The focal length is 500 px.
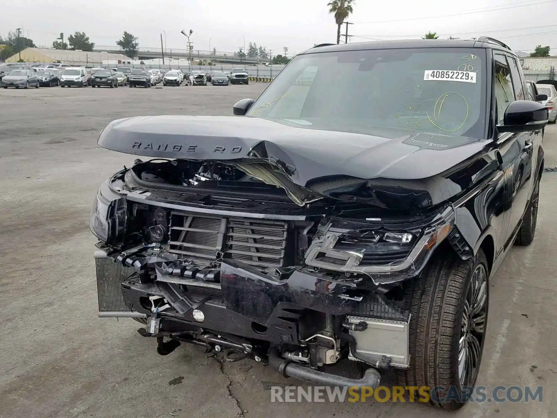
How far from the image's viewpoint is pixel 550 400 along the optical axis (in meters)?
2.84

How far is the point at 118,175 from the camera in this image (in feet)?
11.3

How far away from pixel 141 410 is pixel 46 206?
4.85 meters

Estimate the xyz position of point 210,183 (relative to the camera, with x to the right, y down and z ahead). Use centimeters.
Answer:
(-39, -15, 291)

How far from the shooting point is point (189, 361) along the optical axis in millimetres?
3273

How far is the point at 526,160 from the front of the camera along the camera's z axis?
4.08m

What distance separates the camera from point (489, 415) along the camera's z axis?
108 inches

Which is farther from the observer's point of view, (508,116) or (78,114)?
(78,114)

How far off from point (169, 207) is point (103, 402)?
3.89ft

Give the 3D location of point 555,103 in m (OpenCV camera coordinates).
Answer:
(9.80, -3.73, 17.78)

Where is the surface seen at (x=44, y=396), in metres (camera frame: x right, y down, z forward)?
(-1.35, 1.08, 2.90)

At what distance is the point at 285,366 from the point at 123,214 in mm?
1236

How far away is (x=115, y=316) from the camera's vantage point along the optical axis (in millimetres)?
2967

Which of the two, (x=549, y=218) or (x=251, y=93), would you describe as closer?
(x=549, y=218)

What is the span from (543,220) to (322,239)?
551 centimetres

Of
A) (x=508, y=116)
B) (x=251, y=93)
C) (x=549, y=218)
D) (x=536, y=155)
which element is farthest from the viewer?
(x=251, y=93)

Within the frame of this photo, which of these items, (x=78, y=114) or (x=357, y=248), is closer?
(x=357, y=248)

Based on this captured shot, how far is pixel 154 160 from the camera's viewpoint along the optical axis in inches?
143

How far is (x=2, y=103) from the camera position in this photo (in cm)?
2236

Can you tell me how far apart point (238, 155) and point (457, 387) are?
1618 millimetres

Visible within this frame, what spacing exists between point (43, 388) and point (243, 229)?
161 centimetres

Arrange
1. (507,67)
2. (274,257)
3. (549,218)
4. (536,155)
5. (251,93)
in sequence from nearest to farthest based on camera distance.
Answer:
(274,257) → (507,67) → (536,155) → (549,218) → (251,93)

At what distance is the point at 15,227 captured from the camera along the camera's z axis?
5922 mm
